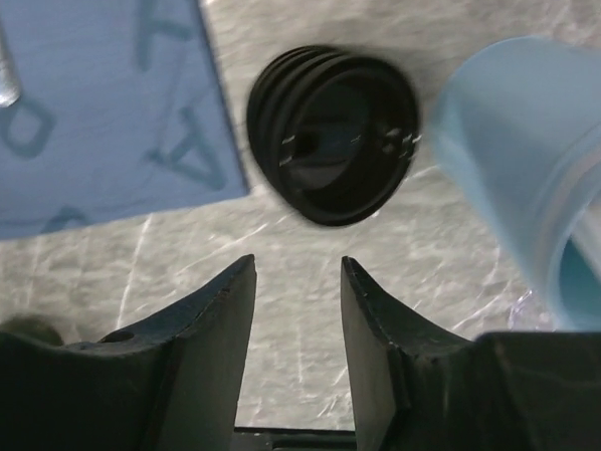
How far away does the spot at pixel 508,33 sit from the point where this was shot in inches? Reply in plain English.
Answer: Relative to the camera, the spot at pixel 508,33 sits at a depth of 9.2 in.
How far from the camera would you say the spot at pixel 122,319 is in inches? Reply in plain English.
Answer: Looking through the camera, the spot at pixel 122,319 is about 14.3 in away.
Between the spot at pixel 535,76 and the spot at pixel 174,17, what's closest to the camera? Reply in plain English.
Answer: Between the spot at pixel 174,17 and the spot at pixel 535,76, the nearer to the camera turns out to be the spot at pixel 535,76.
